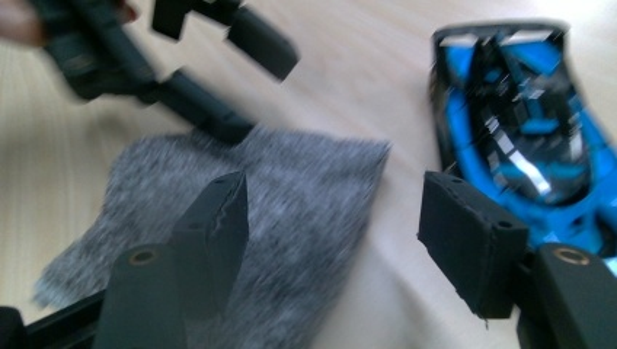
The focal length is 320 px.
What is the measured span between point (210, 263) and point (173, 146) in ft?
0.444

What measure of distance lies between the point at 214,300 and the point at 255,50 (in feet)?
0.501

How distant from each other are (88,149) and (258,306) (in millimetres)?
177

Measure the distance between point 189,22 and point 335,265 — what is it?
0.943 ft

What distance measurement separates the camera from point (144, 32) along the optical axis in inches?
12.25

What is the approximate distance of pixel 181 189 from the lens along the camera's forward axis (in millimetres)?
157

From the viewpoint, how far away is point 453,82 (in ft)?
0.545

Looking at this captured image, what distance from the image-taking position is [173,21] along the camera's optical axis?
0.584 feet

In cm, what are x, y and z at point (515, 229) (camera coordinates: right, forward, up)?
(4.1, 6.2, -1.1)

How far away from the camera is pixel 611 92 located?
18.1 cm

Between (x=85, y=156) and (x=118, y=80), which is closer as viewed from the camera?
(x=118, y=80)

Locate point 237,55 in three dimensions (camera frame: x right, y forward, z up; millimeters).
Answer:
(-58, 261, 98)

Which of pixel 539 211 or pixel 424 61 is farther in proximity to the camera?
pixel 424 61

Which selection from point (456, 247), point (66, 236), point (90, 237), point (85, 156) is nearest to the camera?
point (456, 247)

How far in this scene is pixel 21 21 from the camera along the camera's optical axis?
4.65 inches

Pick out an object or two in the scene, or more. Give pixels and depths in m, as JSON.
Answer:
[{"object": "blue toy car", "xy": [524, 137], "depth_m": 0.131}]

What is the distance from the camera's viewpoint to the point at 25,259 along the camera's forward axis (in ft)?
0.551

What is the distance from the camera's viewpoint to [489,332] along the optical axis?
0.384ft
